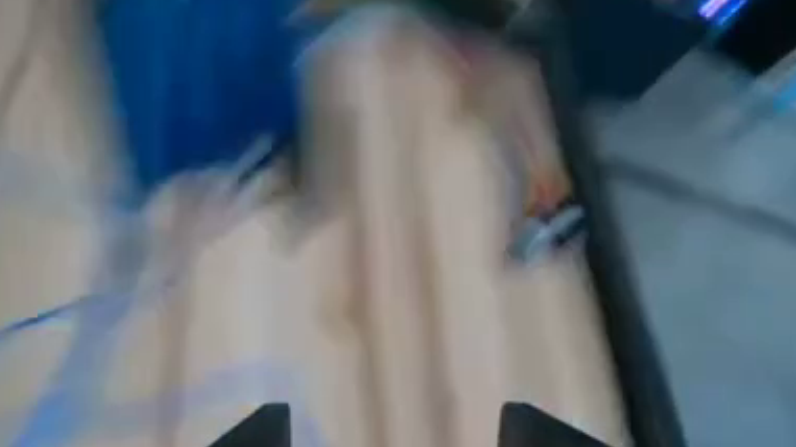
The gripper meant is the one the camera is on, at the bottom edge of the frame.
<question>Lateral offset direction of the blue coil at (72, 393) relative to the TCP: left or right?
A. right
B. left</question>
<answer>B</answer>
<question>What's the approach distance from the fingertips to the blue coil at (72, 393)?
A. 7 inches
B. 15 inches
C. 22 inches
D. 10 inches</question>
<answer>A</answer>
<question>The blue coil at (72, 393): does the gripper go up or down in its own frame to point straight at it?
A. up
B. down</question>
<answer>B</answer>
